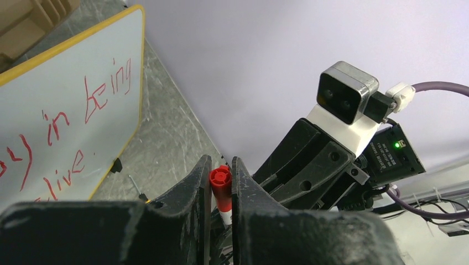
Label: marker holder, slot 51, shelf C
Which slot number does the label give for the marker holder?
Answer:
Slot 51
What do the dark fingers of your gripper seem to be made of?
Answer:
They seem to be made of black plastic or rubber.
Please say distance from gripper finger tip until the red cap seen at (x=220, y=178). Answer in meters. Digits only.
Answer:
0.030
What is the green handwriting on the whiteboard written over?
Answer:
The handwriting is red, not green; it's on a white surface.
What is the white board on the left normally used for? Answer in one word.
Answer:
Writing
